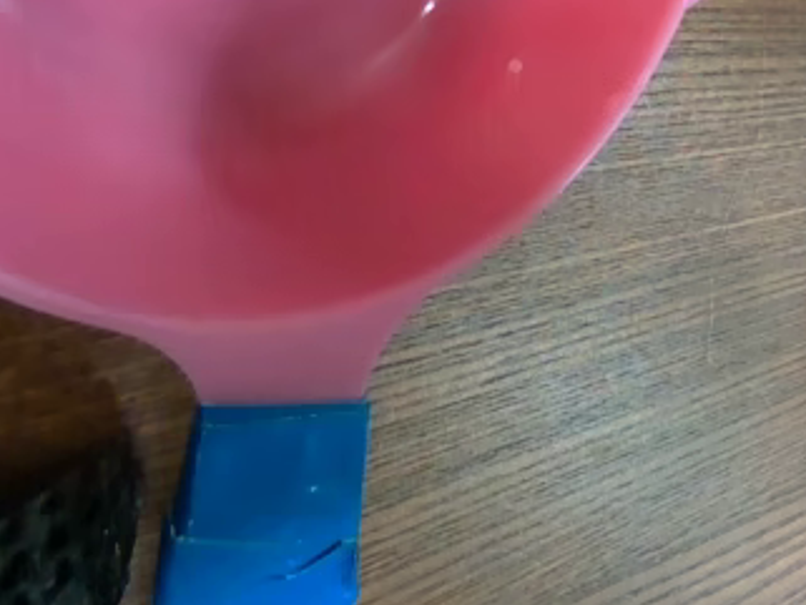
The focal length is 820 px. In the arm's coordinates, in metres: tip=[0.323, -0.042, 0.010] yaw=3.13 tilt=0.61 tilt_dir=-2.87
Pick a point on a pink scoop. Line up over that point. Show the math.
Pink scoop: at (202, 18)
Where the gripper would land: (403, 386)
Error right in the image: about -0.025 m
Error up in the image: about 0.054 m
Image right, in the arm's axes = (cos(yaw), sin(yaw)) = (cos(3.13), sin(3.13)) = (-1.000, 0.012)
Image up, in the arm's axes = (-sin(yaw), cos(yaw)) = (-0.012, -1.000)
Move = error right * image right + error up * image up = -0.025 * (-1.000, 0.012) + 0.054 * (-0.012, -1.000) = (0.024, -0.054) m
New position = tip + move = (0.323, -0.042) + (0.024, -0.054) = (0.347, -0.096) m
Distance to move = sqrt(0.024^2 + (-0.054)^2) = 0.059 m
Lined up already (within 0.02 m)? 0.059 >= 0.02, so no
